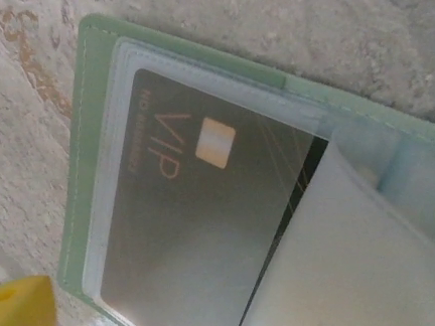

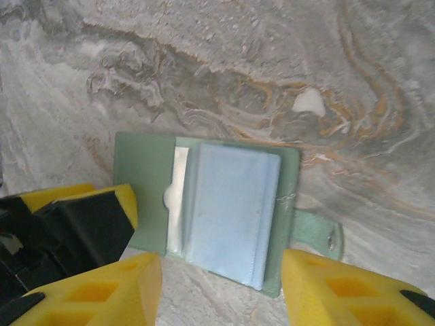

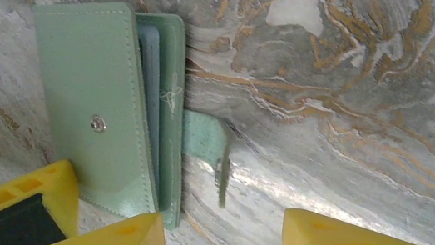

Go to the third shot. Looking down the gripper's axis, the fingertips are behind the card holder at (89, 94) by seven centimetres.
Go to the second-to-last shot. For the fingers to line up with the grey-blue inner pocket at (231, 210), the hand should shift one centimetre right.
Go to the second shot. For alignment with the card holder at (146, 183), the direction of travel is left.
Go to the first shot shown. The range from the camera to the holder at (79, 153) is fourteen centimetres.
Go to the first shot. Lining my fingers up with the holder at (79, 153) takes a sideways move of three centimetres left.
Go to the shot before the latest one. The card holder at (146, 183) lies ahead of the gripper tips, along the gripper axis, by fourteen centimetres.
